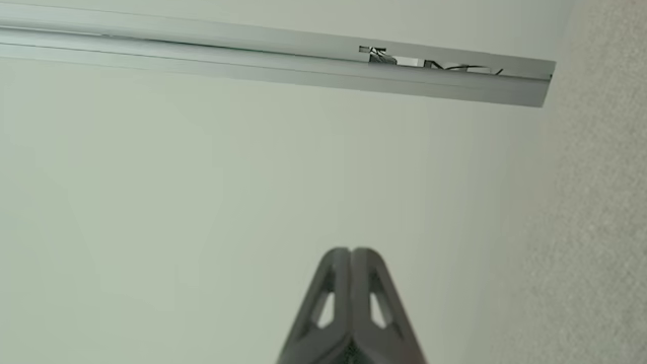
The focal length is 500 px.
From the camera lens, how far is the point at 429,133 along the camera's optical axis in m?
0.704

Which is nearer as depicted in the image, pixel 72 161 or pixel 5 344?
pixel 72 161

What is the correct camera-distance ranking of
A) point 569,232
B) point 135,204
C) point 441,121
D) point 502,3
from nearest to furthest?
1. point 569,232
2. point 502,3
3. point 441,121
4. point 135,204

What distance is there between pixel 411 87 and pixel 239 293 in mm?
458

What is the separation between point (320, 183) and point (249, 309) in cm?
29.4

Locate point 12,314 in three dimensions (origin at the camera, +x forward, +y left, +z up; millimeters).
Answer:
(927, 578, -247)

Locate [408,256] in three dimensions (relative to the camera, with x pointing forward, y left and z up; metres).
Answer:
(0.812, -0.141, -0.123)

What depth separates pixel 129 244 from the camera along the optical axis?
0.830 m

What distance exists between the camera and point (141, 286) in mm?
872

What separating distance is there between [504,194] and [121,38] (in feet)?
1.890

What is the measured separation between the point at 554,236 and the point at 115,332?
33.84 inches

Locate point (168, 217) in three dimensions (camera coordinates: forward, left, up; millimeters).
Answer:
(798, 244, -57)

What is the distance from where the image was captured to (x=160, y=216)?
80.0cm

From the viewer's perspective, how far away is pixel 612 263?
0.240 meters

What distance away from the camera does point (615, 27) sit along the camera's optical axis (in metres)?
0.275

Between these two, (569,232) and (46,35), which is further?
(46,35)

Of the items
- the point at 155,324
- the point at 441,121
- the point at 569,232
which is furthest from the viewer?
the point at 155,324

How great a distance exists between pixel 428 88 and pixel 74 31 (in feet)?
1.526

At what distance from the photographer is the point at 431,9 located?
629 millimetres

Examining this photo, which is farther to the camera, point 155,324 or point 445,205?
point 155,324

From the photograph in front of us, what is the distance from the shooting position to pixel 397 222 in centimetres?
78.0

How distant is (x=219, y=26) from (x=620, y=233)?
547mm

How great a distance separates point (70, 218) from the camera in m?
0.814
